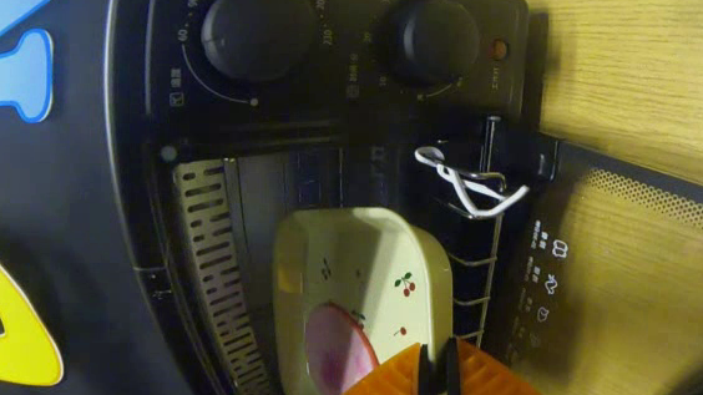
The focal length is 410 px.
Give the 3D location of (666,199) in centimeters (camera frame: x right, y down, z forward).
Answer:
(9.7, 0.2, 9.7)

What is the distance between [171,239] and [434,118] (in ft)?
0.381

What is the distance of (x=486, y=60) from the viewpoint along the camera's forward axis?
15.5 centimetres

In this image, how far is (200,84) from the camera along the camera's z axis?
0.116 m

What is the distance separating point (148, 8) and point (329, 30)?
0.206 feet

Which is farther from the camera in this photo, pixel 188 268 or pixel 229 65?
pixel 188 268

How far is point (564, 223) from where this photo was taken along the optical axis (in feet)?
0.469

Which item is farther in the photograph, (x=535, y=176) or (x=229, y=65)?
(x=535, y=176)

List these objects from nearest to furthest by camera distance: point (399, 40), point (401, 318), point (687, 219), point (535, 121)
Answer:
point (687, 219) < point (399, 40) < point (401, 318) < point (535, 121)

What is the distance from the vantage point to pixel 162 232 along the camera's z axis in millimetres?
131

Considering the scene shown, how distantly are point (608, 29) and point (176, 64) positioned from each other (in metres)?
0.172

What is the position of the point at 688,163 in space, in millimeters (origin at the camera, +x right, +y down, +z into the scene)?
(129, -14, 114)

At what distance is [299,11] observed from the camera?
0.108 meters

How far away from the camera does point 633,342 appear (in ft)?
0.389

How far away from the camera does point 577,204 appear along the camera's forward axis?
5.32 inches

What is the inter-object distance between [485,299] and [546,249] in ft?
0.123

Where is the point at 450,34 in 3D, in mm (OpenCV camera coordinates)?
(33, -66, 129)

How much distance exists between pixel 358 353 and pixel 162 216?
0.117m

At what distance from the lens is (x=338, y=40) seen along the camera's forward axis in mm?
128

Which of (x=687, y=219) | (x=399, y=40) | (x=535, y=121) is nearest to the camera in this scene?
(x=687, y=219)

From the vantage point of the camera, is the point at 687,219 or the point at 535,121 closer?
the point at 687,219

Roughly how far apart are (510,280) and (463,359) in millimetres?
66

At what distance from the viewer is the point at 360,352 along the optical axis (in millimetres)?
181
